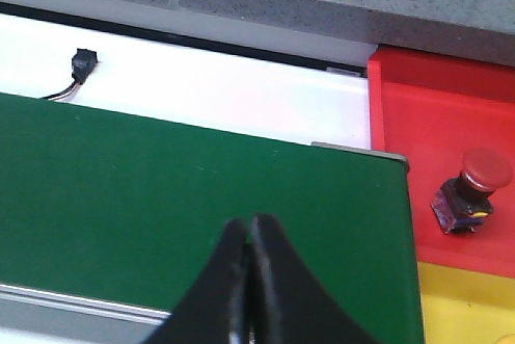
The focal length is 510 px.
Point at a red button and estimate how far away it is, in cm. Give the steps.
Position in the image: (488, 170)
Opposite edges: (462, 169), (512, 169)
Apparent size = 512 − 462 = 50 px
Physical size ≈ 3.8 cm
Distance = focal length × physical size / apparent size = 510 × 3.8 / 50 = 38.8 cm
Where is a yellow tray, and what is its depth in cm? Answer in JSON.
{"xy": [471, 309], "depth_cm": 39.7}
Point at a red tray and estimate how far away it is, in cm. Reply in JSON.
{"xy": [437, 106], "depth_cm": 55.4}
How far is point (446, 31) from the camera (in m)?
0.503
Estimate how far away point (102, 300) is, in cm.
30.4
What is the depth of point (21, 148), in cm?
36.9
